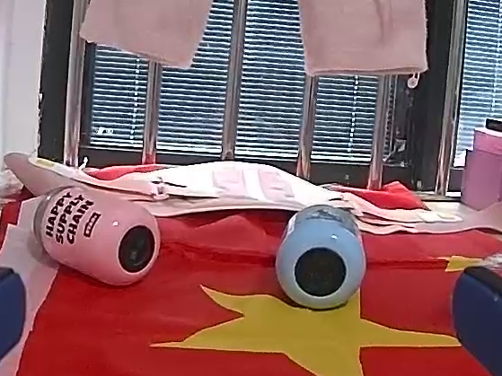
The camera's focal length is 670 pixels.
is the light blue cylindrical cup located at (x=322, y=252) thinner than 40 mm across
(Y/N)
N.
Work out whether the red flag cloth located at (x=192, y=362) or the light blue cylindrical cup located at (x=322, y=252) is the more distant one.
light blue cylindrical cup
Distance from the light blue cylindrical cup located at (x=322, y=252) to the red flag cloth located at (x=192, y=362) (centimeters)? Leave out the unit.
17.3
